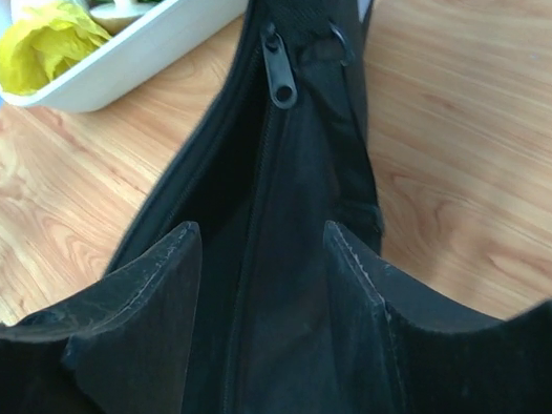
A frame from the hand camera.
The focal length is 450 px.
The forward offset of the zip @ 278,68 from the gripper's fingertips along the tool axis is 5.1 cm.
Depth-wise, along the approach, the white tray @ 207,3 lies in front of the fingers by 28.8 cm.
